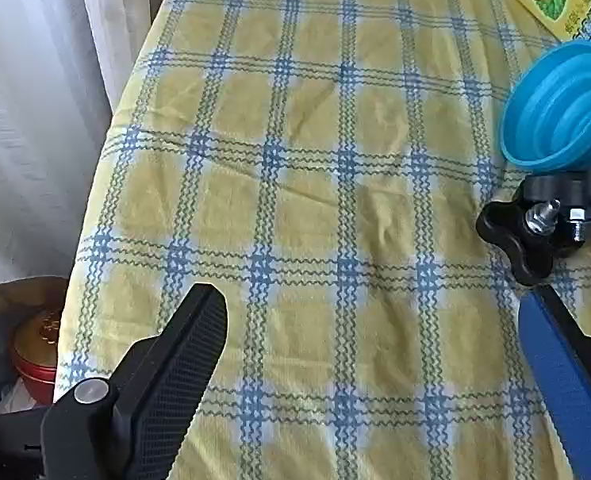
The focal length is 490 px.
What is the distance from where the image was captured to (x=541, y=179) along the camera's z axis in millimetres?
162

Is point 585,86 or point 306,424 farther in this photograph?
point 585,86

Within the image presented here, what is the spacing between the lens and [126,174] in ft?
0.60

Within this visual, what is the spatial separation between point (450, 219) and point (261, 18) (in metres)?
0.13

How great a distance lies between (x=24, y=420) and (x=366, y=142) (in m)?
0.16

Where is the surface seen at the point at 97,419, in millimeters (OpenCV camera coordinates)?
(-33, 30, 73)

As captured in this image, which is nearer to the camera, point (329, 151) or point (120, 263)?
point (120, 263)

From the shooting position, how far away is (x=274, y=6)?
0.749 feet

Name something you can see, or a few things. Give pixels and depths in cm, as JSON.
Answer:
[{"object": "metal bolt", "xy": [543, 214], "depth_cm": 16.4}, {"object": "yellow checked tablecloth", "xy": [313, 147], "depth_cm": 19.3}]

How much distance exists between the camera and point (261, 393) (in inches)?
5.95

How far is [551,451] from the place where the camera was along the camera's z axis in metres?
0.14

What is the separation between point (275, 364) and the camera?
0.15 metres

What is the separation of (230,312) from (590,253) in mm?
143

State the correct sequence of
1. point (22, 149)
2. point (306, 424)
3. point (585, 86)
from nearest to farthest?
point (306, 424)
point (585, 86)
point (22, 149)

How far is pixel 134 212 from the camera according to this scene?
175 mm

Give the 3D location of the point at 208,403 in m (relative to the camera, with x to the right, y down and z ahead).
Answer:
(-0.029, 0.052, 0.149)

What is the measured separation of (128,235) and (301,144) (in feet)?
0.25

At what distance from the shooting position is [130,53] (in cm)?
27.2
